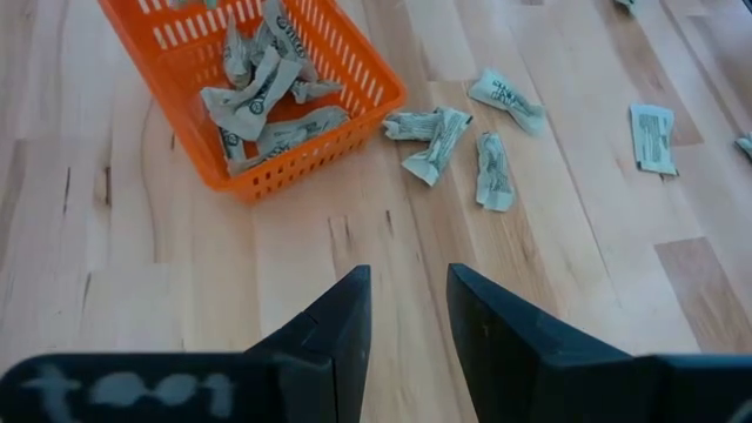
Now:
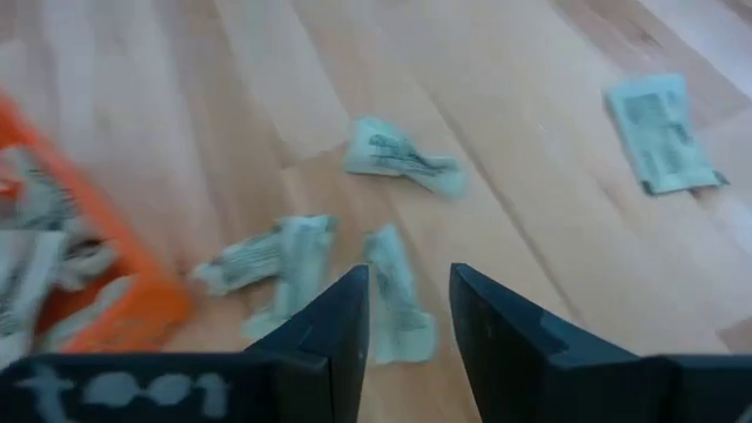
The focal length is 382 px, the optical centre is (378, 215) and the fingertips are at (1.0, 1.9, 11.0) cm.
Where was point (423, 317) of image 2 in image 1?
[510, 187]
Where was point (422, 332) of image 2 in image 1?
[508, 195]
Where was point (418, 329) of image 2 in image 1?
[506, 193]
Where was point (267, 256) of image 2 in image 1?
[424, 127]
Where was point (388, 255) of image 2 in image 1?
[498, 148]
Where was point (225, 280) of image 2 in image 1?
[398, 130]
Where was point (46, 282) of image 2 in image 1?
[287, 91]
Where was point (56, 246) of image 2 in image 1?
[297, 71]
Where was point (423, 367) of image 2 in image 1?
[503, 215]
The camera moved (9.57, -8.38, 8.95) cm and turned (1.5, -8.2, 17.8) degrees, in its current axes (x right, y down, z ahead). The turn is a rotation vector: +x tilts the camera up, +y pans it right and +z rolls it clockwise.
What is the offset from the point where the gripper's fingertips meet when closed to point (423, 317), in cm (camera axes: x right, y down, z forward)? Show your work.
Same point in image 1: (510, 187)
Lens distortion: small
With the camera's turn undone = (510, 187) rotated by (-1.5, 8.2, -17.8) degrees = (559, 146)
Disparity in y = 146 - 317 = -171 px
Pixels from centre = 146 - 215 = -69 px
Depth = (focal length · move down - pixels from centre · move ahead) / disparity = (382 · (-8.38) - (-69) · 8.95) / (-171) = (-3201.16 - (-617.55)) / (-171) = -2583.61 / (-171) = 15.1 cm
Right of the camera = (x - centre x) · depth / focal length = (423 - 378) · 15.1 / 382 = 1.8 cm
Down from the camera = (y - centre y) · depth / focal length = (317 - 215) · 15.1 / 382 = 4.0 cm
From the fingertips = (right, down, depth) - fingertips = (1.8, 4.0, 15.1) - (1.0, 1.9, 11.0) = (0.8, 2.1, 4.1) cm
Is that point where the fingertips would close? no
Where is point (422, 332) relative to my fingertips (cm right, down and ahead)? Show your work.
Same point in image 1: (508, 195)
Lens distortion: small
With the camera's turn undone = (508, 195) rotated by (-1.5, 8.2, -17.8) degrees = (559, 154)
Disparity in y = 154 - 332 = -178 px
Pixels from centre = 154 - 215 = -61 px
Depth = (focal length · move down - pixels from centre · move ahead) / disparity = (382 · (-8.38) - (-61) · 8.95) / (-178) = (-3201.16 - (-545.95)) / (-178) = -2655.21 / (-178) = 14.9 cm
Right of the camera = (x - centre x) · depth / focal length = (422 - 378) · 14.9 / 382 = 1.7 cm
Down from the camera = (y - centre y) · depth / focal length = (332 - 215) · 14.9 / 382 = 4.6 cm
From the fingertips = (right, down, depth) - fingertips = (1.7, 4.6, 14.9) - (1.0, 1.9, 11.0) = (0.7, 2.7, 3.9) cm
Is that point where the fingertips would close? no
